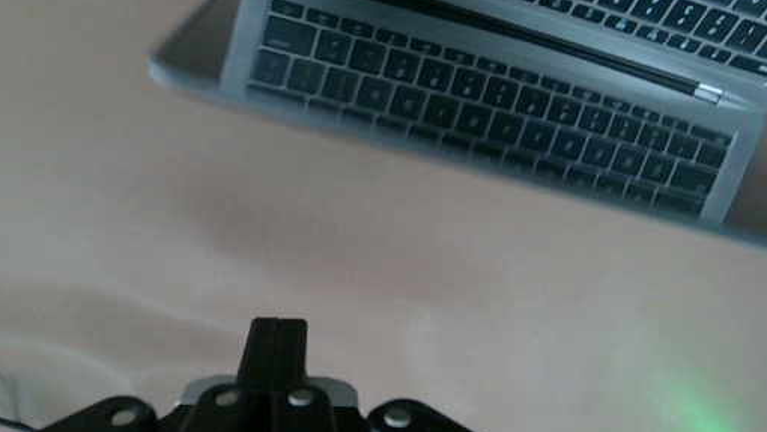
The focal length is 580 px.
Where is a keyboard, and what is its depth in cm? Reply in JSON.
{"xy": [471, 107], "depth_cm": 33.5}
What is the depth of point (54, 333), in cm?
46.7
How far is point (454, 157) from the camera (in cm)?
35.3
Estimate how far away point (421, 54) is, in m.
0.319
